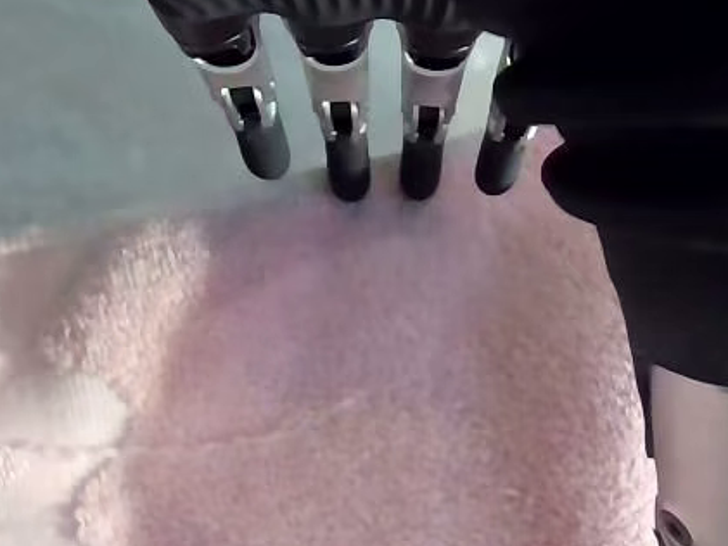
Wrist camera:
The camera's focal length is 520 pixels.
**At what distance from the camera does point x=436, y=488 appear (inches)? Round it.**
5

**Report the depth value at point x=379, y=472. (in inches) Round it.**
5

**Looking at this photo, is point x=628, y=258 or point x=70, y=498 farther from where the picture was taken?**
point x=70, y=498

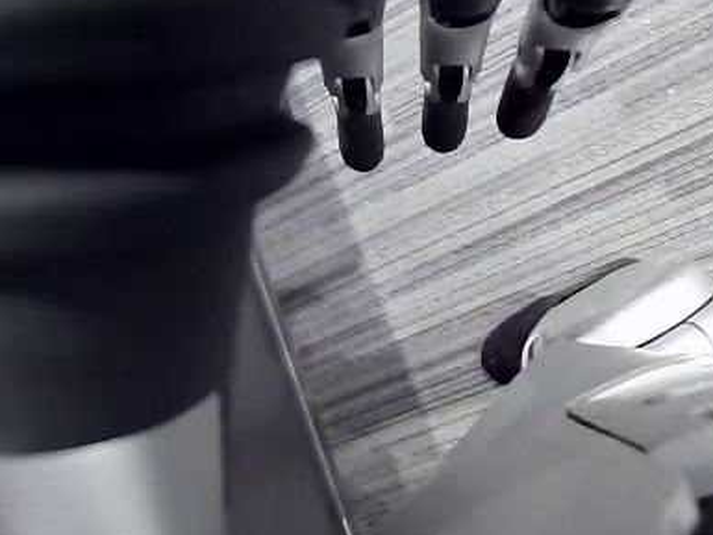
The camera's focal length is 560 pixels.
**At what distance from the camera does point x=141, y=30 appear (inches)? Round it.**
2

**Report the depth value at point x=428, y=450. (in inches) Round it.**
24

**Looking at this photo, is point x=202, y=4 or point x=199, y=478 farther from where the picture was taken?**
point x=199, y=478

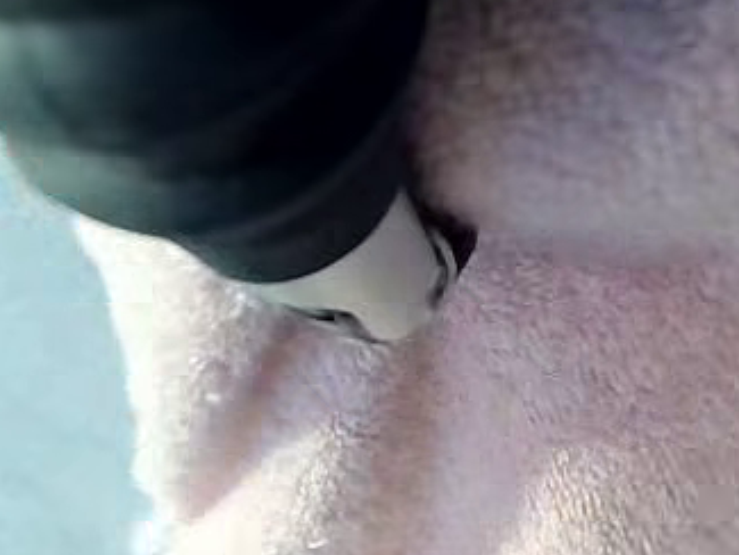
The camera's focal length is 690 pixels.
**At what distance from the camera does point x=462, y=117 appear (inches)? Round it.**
4

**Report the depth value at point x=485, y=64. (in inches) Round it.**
4

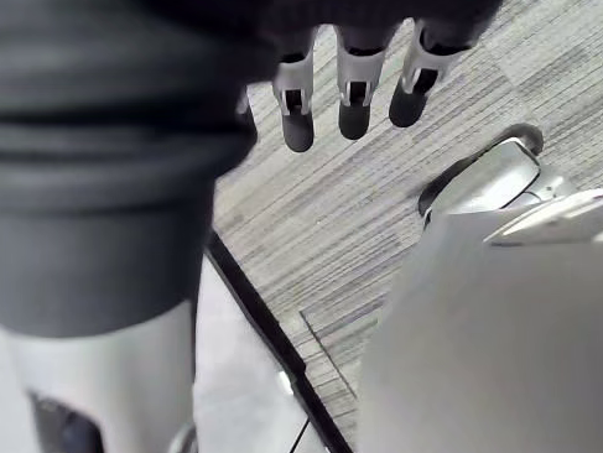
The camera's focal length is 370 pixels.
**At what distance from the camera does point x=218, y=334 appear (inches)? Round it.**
26

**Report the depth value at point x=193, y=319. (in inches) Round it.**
3

